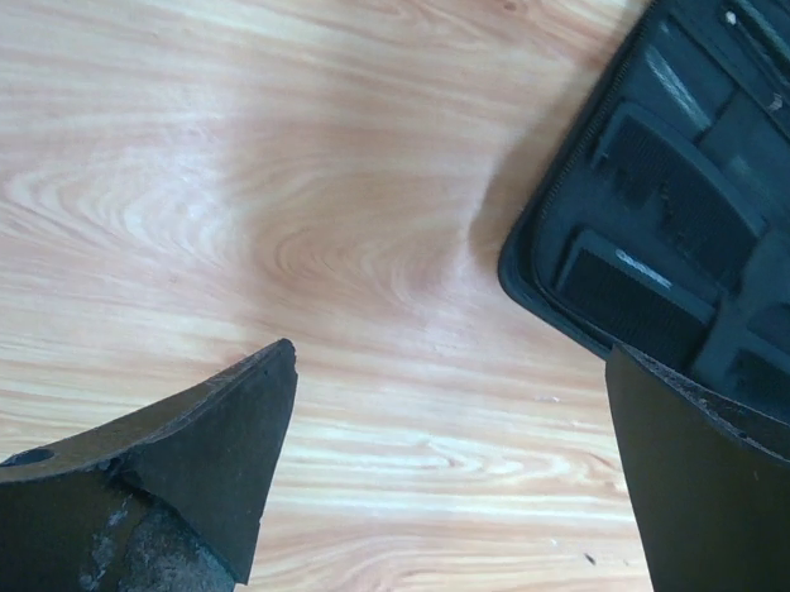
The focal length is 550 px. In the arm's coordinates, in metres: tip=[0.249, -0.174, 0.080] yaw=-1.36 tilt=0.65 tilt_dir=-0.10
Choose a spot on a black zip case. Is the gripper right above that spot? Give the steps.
Black zip case: at (748, 218)
Going straight down, the gripper lands at: (409, 287)
Error right in the picture ≈ 0.146 m
Error up in the picture ≈ 0.027 m
Picture right, in the arm's axes = (cos(yaw), sin(yaw)) = (cos(-1.36), sin(-1.36)) = (0.209, -0.978)
Picture up, in the arm's axes = (-sin(yaw), cos(yaw)) = (0.978, 0.209)
Move = error right × picture right + error up × picture up = 0.146 × (0.209, -0.978) + 0.027 × (0.978, 0.209) = (0.057, -0.137) m
Goal = tip + move = (0.249, -0.174) + (0.057, -0.137) = (0.306, -0.311) m
Distance to move = √(0.057² + (-0.137)²) = 0.148 m
Lined up (within 0.02 m)? 0.148 ≥ 0.02, so no
